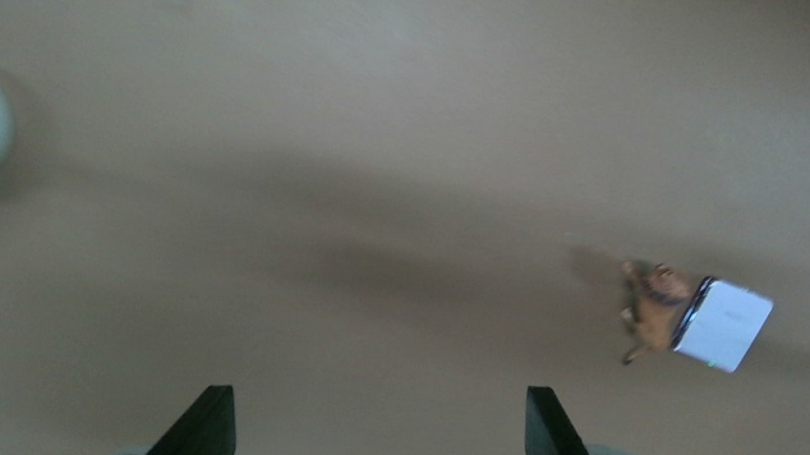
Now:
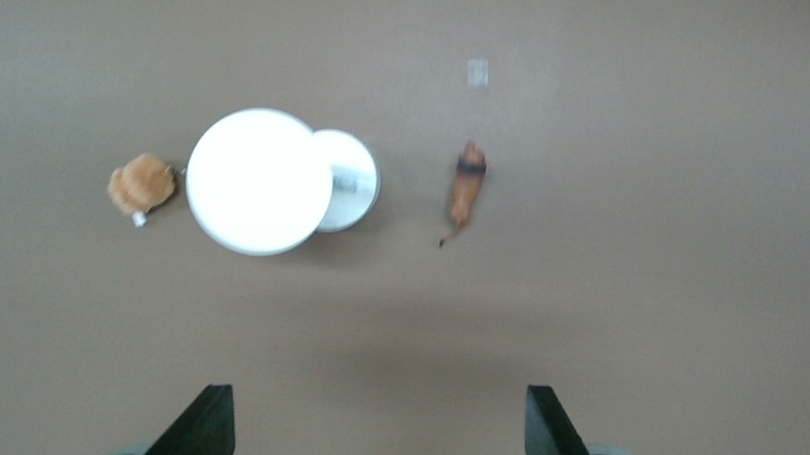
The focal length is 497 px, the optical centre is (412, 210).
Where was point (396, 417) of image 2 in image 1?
[26, 447]
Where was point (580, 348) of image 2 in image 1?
[281, 387]
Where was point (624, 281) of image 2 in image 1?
[345, 316]
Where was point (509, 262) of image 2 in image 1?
[197, 273]
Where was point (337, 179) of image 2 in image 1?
out of view
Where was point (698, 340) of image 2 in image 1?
[423, 392]
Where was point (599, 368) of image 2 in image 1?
[302, 412]
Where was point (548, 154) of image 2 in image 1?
[267, 137]
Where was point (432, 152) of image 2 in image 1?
[97, 105]
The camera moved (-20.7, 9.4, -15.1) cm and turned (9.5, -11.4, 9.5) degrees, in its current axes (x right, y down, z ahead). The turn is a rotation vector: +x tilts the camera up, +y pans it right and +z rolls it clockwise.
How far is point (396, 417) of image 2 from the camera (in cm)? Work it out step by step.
Match in image 1: (26, 447)
Lens distortion: small
Without the rotation = (26, 447) rotated by (-9.5, 11.4, -9.5) degrees = (183, 575)
Disparity in x = 183 - 396 = -213 px
Pixels from centre = 183 - 412 = -229 px
Depth = (focal length * move right - pixels from centre * move ahead) / disparity = (497 * (-20.7) - (-229) * (-15.1)) / (-213) = (-10287.9 - 3457.9) / (-213) = -13745.8 / (-213) = 64.5 cm
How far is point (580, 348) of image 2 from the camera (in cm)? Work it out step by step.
Match in image 1: (281, 387)
Lens distortion: small
Without the rotation = (281, 387) rotated by (-9.5, 11.4, -9.5) degrees = (416, 493)
Disparity in x = 416 - 580 = -164 px
Pixels from centre = 416 - 412 = 4 px
Depth = (focal length * move right - pixels from centre * move ahead) / disparity = (497 * (-20.7) - 4 * (-15.1)) / (-164) = (-10287.9 - (-60.4)) / (-164) = -10227.5 / (-164) = 62.4 cm
